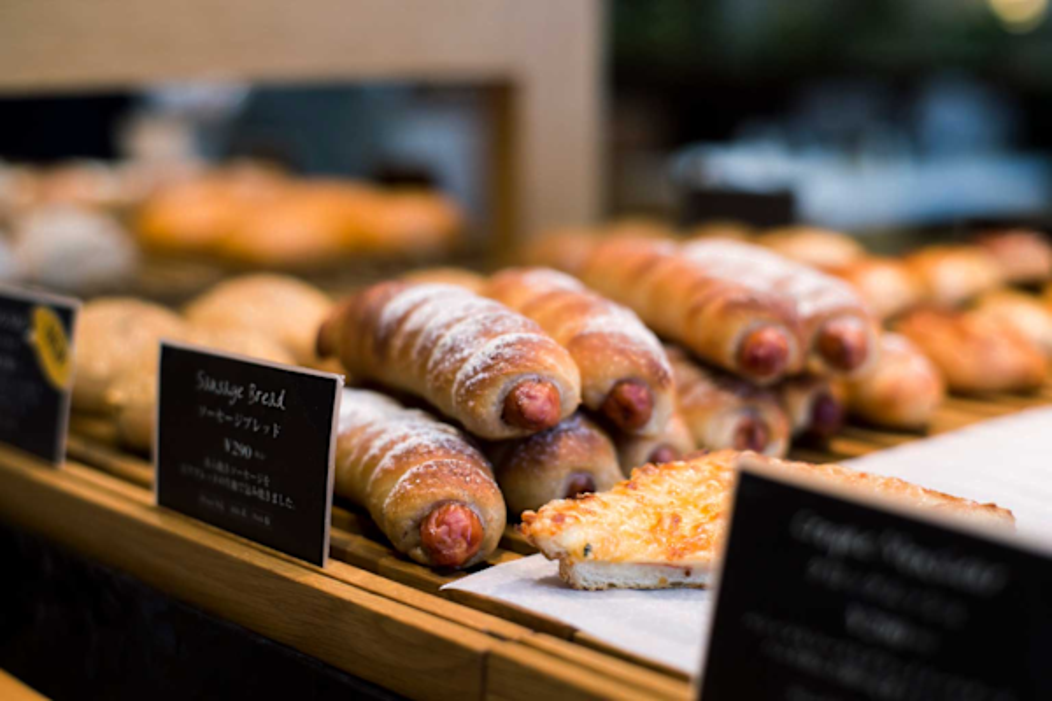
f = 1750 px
Work out how far the cheese topped pastry near <682, 521> is from the camera's viewpoint. (in mm) Answer: Approx. 639 mm
Across, is the sausage roll near <454, 354> bigger than 25 mm? Yes or no? Answer: Yes
Work out how far the black sign board near <248, 447> is from the camera's viewpoint. (in mm) Answer: Approx. 671 mm
Grasp planning: width of the black sign board near <248, 447>, in mm? Answer: Approx. 83 mm
